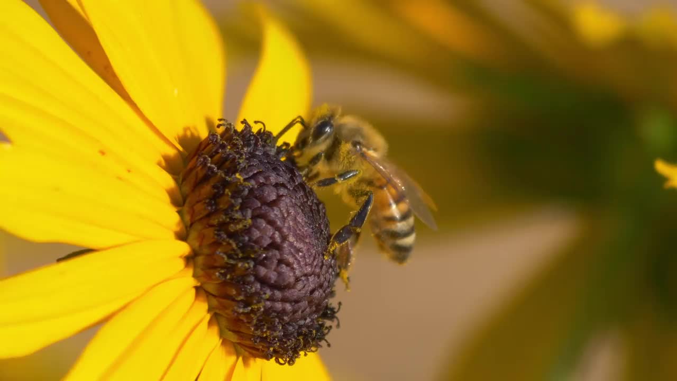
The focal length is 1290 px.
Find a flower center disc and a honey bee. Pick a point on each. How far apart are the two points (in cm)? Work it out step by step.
Flower center disc: pixel (259, 245), depth ≈ 8.5 cm
Honey bee: pixel (360, 183), depth ≈ 9.8 cm
Difference across the image ≈ 0.8 cm
Depth difference = 9.8 - 8.5 = 1.3 cm
Distance = √(difference across the image² + depth difference²) = √(0.8² + 1.3²) = 1.5 cm
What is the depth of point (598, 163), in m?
0.131
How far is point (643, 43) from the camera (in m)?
0.114
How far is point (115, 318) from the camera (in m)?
0.079
